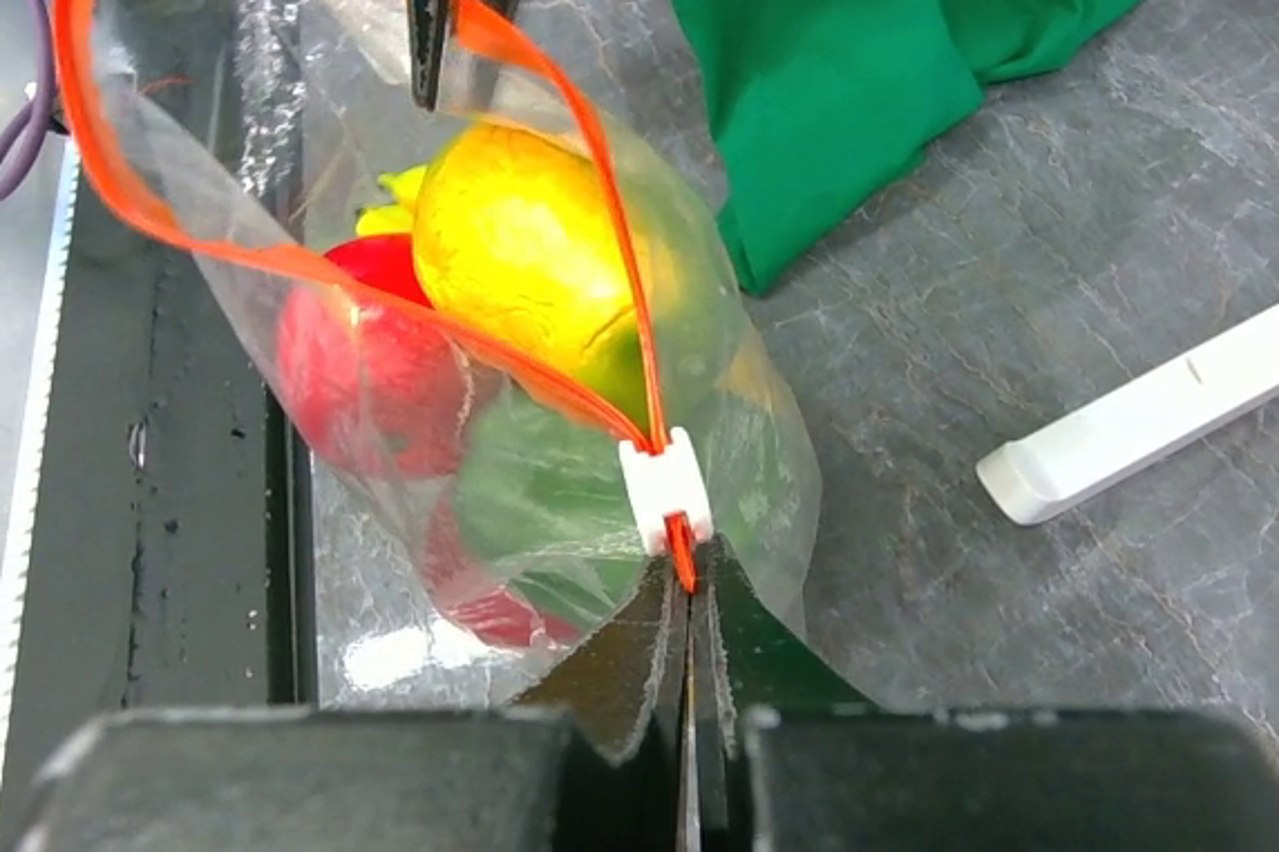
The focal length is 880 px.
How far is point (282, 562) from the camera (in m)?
0.383
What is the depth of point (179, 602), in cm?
37.9
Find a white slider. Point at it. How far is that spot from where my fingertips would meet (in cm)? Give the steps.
Where the fingertips would meet: at (693, 565), depth ≈ 14.9 cm
White slider: at (667, 493), depth ≈ 15.0 cm
Ahead = object depth - fingertip depth = 15.0 - 14.9 = 0.1 cm
Right of the fingertips ≈ -0.4 cm
Down from the fingertips ≈ -1.2 cm
Total distance = sqrt(ahead^2 + right^2 + down^2) = sqrt(0.1^2 + (-0.4)^2 + (-1.2)^2) = 1.3 cm
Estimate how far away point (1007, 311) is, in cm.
38.9
